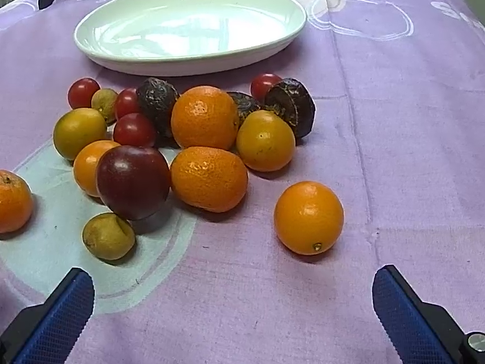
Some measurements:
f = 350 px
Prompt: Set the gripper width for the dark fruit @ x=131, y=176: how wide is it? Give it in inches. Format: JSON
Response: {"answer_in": 1.6}

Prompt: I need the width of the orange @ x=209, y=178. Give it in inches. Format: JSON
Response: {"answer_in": 1.7}

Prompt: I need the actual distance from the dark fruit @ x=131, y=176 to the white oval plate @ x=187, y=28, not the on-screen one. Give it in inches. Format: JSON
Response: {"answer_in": 10.7}

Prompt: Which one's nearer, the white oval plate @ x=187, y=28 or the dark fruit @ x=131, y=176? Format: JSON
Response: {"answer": "dark fruit"}

